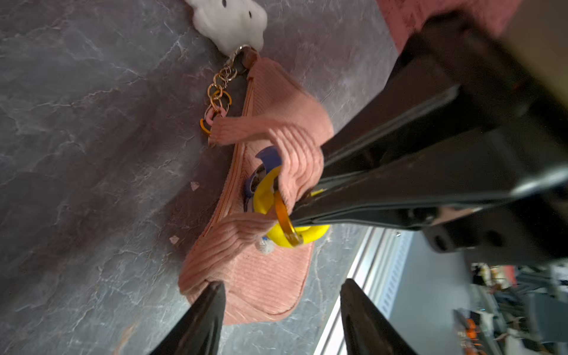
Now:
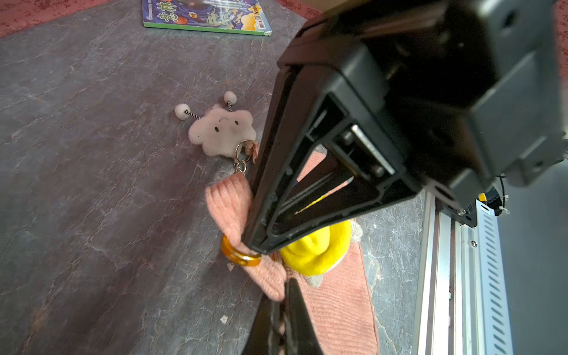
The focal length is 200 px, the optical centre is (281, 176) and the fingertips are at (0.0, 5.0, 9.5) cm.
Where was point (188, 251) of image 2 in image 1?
[142, 149]
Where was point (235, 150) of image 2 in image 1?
[233, 50]
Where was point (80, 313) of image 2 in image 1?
out of view
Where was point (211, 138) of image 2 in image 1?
[213, 9]
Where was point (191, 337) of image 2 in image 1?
[128, 250]
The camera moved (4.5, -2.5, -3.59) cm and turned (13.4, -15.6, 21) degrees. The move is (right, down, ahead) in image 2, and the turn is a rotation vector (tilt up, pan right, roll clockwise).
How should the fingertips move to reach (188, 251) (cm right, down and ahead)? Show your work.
Match in image 1: (142, 149)
Lens distortion: small
Corrected for the turn = (142, 149) rotated by (-13.4, 15.6, -21) degrees = (216, 232)
Disparity in x = 216 - 188 = 28 px
Pixels from centre = 216 - 281 = -65 px
Depth = (focal length * move right - pixels from centre * move ahead) / disparity = (200 * 4.5 - (-65) * (-3.59)) / 28 = (900 - 233.35) / 28 = 666.65 / 28 = 23.8 cm
Right of the camera ≈ -11.2 cm
Down from the camera ≈ 8.4 cm
Offset = (right, down, depth) - fingertips = (-11.2, 8.4, 23.8) - (0.0, 5.0, 9.5) = (-11.2, 3.4, 14.3) cm
Would closing now pinch that exact spot? no
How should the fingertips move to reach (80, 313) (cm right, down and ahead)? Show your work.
Match in image 1: out of view, so can't triangulate
Depth by eye ≈ 18.7 cm
Right of the camera ≈ -18.8 cm
Down from the camera ≈ 12.0 cm
Offset = (right, down, depth) - fingertips = (-18.8, 12.0, 18.7) - (0.0, 5.0, 9.5) = (-18.8, 7.0, 9.2) cm
Would closing now pinch that exact spot? no
